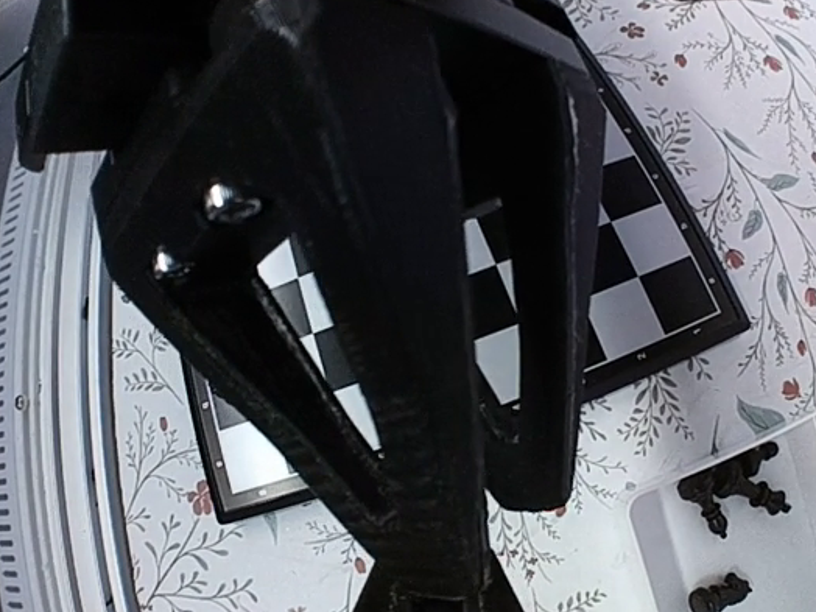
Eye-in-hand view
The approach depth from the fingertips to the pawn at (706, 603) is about 5.3 cm.
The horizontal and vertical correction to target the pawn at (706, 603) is 12.6 cm to the right and 12.4 cm down.
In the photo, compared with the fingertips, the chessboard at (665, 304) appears higher.
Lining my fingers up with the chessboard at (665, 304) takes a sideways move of 11.2 cm to the right.
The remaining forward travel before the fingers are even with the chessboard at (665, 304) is 15.2 cm.
